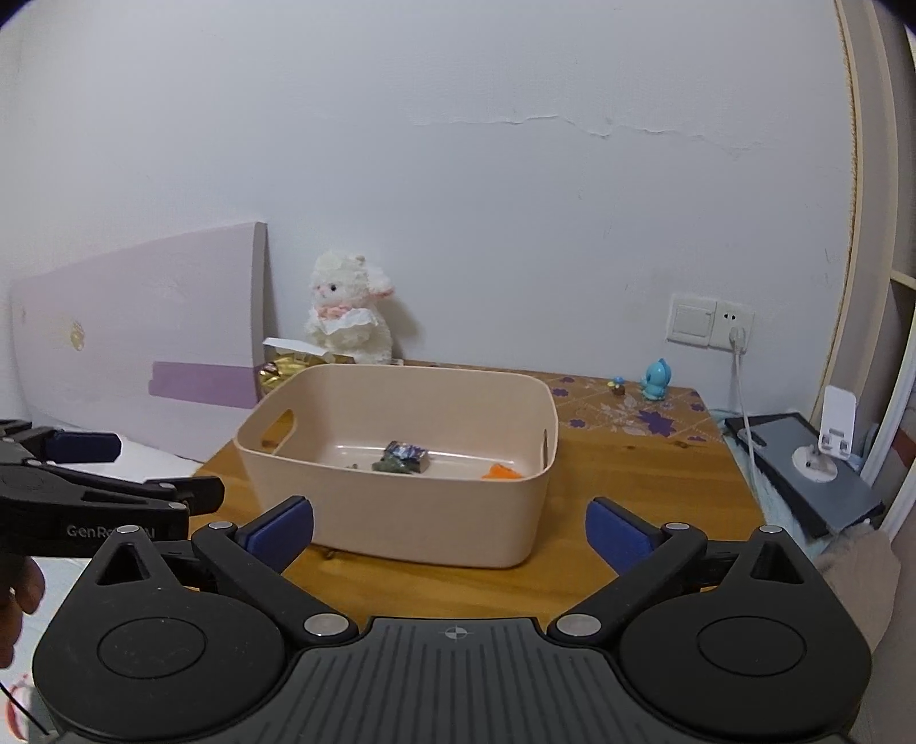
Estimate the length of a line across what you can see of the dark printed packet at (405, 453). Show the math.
Physical size ≈ 5.2 cm
Edge pixels: (389, 445), (427, 464)
Size in pixels = sqrt((427 - 389)^2 + (464 - 445)^2) = 42 px
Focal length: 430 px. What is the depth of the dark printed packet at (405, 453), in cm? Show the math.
Distance = focal length * physical size / size in pixels = 430 * 5.2 / 42 = 53.2 cm
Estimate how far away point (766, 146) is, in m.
0.504
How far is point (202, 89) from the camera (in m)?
0.629
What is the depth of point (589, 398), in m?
0.691
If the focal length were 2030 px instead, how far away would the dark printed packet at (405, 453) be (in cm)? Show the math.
Distance = focal length * physical size / size in pixels = 2030 * 5.2 / 42 = 251.3 cm
